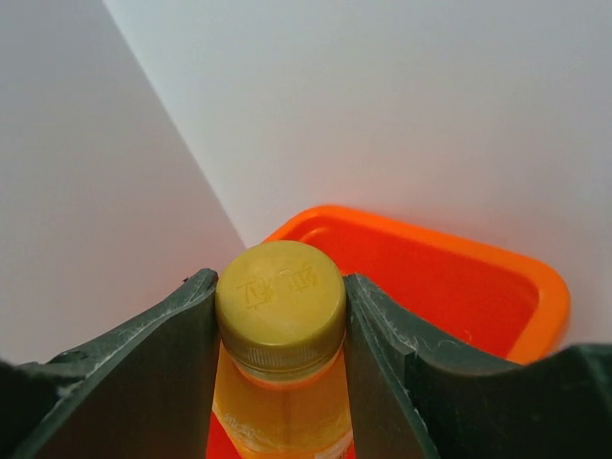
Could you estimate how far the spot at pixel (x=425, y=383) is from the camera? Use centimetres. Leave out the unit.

6.2

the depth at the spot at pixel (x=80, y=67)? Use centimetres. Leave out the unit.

44.8

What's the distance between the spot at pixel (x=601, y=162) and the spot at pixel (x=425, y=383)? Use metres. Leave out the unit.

0.288

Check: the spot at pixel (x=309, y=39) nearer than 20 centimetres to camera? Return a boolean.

False

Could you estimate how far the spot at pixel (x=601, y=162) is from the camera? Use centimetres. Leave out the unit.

27.9

